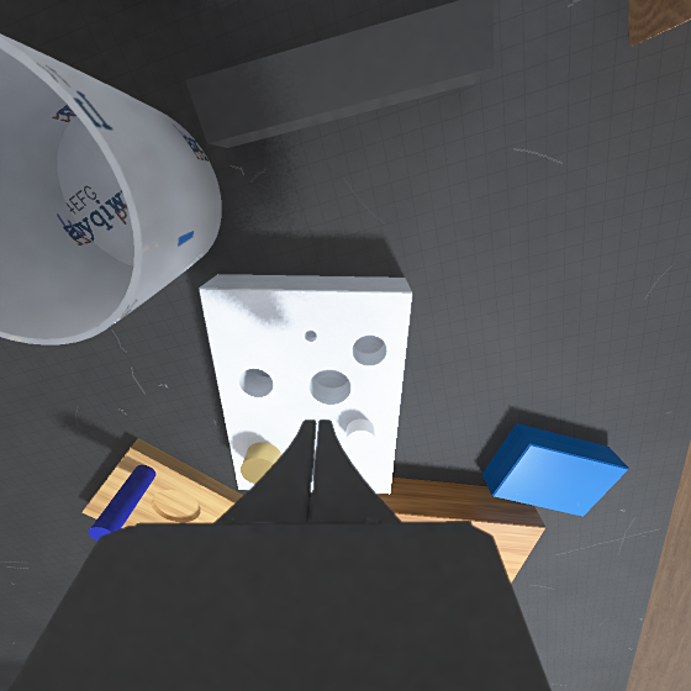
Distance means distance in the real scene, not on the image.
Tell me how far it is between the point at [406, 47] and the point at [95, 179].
13.4cm.
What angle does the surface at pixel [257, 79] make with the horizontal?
0°.
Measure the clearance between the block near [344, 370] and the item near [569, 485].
6.5cm.
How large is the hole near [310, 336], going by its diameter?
0.6cm.
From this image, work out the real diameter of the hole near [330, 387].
2.1cm.
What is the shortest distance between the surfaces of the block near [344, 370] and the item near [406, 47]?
5.4cm.
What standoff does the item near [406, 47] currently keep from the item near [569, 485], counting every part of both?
17.6cm.
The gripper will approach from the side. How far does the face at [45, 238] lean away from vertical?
4°.
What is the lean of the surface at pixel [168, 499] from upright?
90°.
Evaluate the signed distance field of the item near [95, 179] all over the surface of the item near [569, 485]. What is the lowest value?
19.8cm.
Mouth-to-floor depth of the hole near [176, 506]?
0.3cm.
